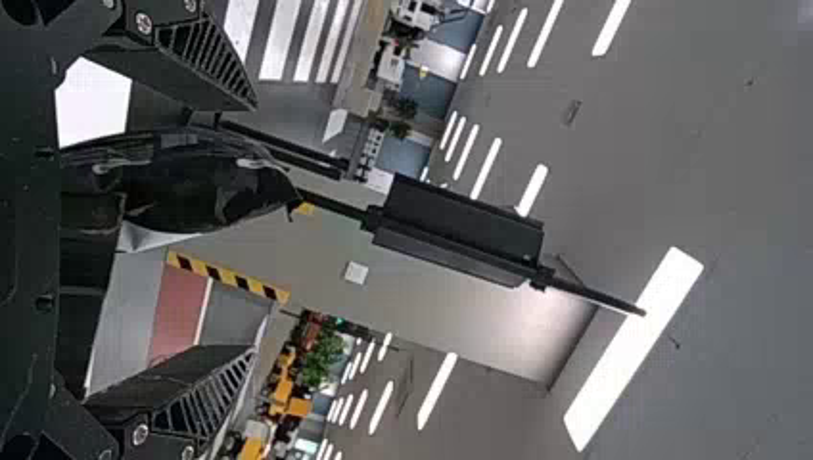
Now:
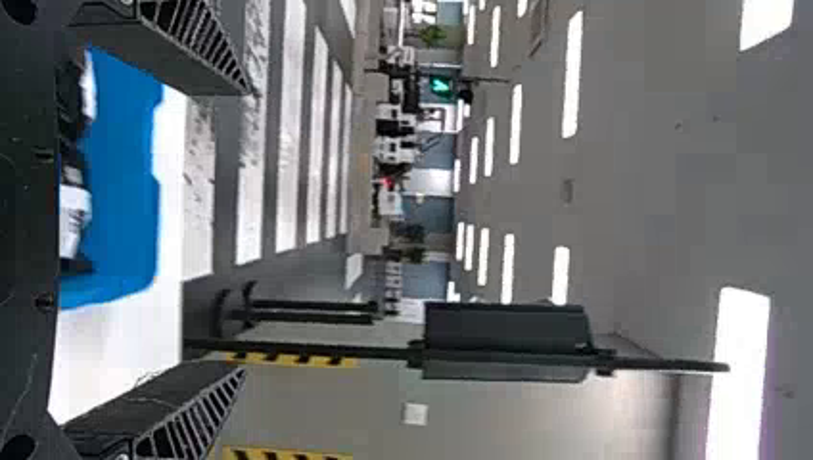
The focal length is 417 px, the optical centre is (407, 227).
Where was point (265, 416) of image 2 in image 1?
[214, 235]
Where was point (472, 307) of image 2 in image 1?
[440, 192]
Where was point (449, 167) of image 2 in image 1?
[463, 50]
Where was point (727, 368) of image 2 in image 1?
[643, 314]
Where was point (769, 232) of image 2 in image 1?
[738, 210]
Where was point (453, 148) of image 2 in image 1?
[475, 30]
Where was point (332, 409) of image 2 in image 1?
[280, 246]
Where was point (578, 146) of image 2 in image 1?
[602, 69]
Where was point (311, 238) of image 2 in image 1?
[299, 76]
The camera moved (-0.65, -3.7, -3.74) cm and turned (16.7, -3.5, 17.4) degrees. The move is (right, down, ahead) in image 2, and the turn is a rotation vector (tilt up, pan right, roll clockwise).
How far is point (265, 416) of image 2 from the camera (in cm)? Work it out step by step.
Same point in image 1: (214, 235)
Lens distortion: small
Corrected for the turn = (214, 235) rotated by (-16.7, 3.5, -17.4) degrees = (262, 415)
Shift in x = 262 - 265 = -3 px, too small to triangulate
Estimated depth: about 231.5 cm
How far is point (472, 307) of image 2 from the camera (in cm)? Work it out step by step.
Same point in image 1: (440, 192)
Lens distortion: small
Corrected for the turn = (440, 192) rotated by (-16.7, 3.5, -17.4) degrees = (473, 301)
Shift in y = 301 - 307 = -6 px, too small to triangulate
Estimated depth: about 176.1 cm
